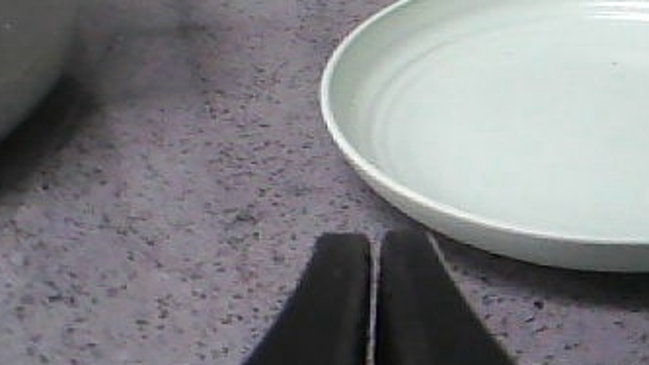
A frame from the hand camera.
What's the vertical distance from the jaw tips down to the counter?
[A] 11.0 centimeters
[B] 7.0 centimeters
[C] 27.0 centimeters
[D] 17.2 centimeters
A

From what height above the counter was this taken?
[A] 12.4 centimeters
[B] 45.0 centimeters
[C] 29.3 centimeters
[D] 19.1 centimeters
D

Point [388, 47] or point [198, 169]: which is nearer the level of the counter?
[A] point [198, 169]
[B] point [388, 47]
A

